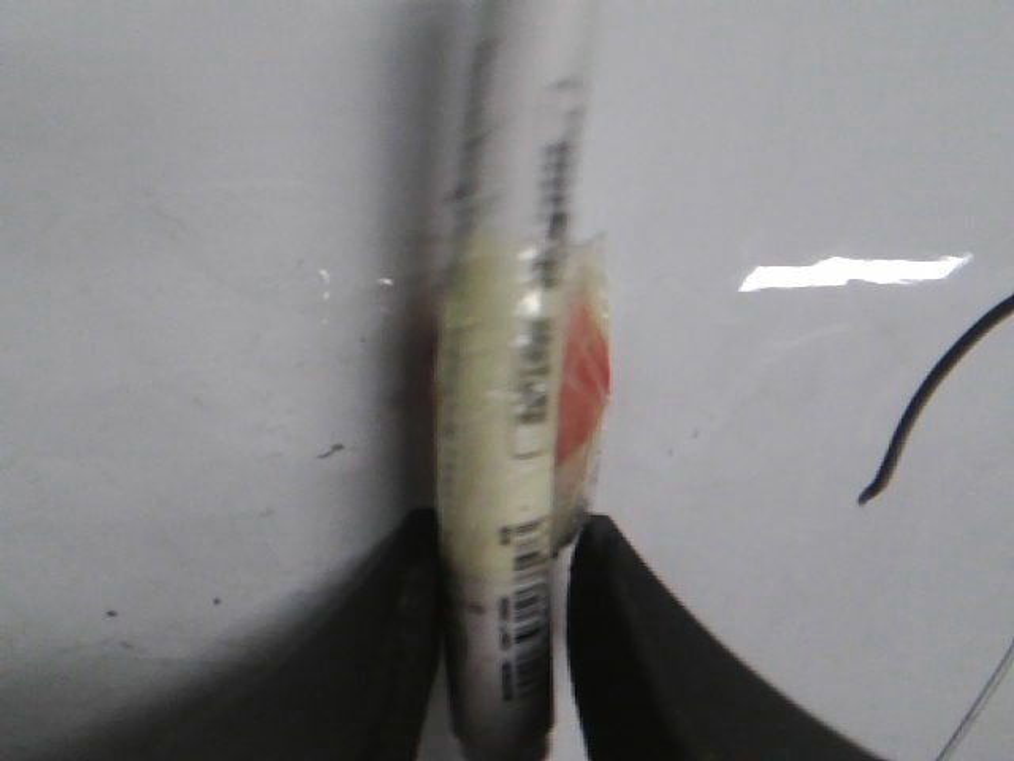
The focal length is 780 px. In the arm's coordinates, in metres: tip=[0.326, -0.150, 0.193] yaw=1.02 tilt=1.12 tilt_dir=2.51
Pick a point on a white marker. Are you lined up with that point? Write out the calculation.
White marker: at (515, 478)
Where the gripper would land if it went straight down: (505, 571)
Offset right in the image: about -0.005 m
Offset up in the image: about -0.004 m
Image right, in the arm's axes = (cos(yaw), sin(yaw)) = (cos(1.02), sin(1.02)) = (0.523, 0.852)
Image up, in the arm's axes = (-sin(yaw), cos(yaw)) = (-0.852, 0.523)
Move = offset right * image right + offset up * image up = -0.005 * (0.523, 0.852) + (-0.004) * (-0.852, 0.523) = (0.001, -0.006) m
Goal = tip + move = (0.326, -0.150) + (0.001, -0.006) = (0.327, -0.156) m
Length of the move = sqrt(0.001^2 + (-0.006)^2) = 0.006 m
Lined up (within 0.02 m)? 0.006 < 0.02, so yes
